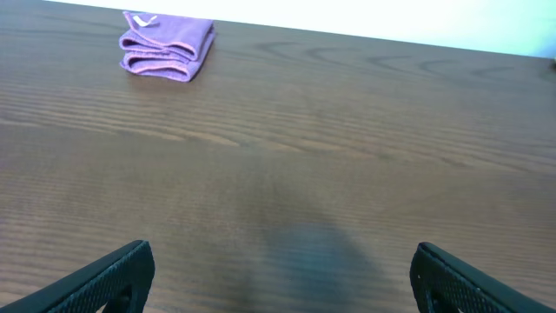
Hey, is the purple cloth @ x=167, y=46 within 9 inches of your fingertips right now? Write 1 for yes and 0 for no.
0
